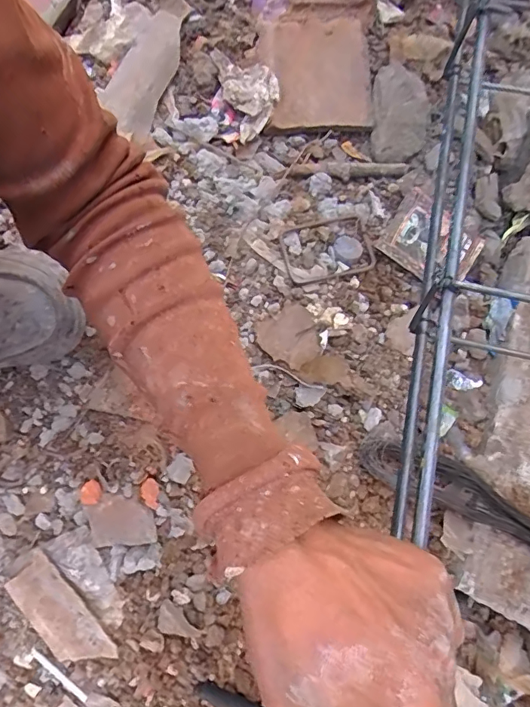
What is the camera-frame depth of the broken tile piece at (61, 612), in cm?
42.1
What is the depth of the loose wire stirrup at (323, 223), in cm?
50.0
